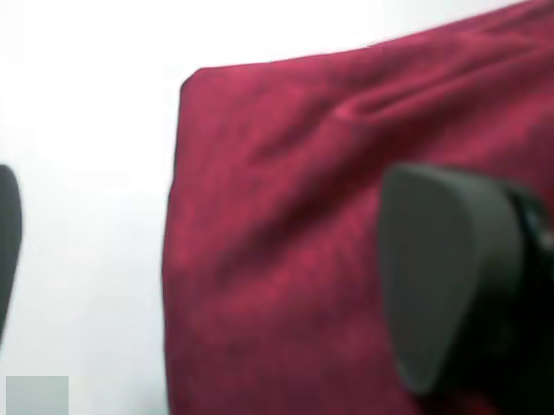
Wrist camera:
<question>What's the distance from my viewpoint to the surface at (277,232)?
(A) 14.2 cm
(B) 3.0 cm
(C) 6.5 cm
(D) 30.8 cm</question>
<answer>(A) 14.2 cm</answer>
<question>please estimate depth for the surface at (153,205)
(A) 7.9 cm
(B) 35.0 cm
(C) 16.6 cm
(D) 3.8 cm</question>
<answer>(C) 16.6 cm</answer>
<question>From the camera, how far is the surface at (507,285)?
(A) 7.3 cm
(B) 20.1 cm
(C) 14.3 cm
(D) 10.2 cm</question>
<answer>(A) 7.3 cm</answer>
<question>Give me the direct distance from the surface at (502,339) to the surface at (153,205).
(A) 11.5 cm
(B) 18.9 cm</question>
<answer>(A) 11.5 cm</answer>
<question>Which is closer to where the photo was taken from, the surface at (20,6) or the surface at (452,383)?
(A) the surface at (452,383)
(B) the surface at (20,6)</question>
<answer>(A) the surface at (452,383)</answer>
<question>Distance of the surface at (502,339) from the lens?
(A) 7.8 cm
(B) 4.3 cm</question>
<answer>(A) 7.8 cm</answer>
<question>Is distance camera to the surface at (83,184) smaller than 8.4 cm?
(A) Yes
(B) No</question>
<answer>(B) No</answer>
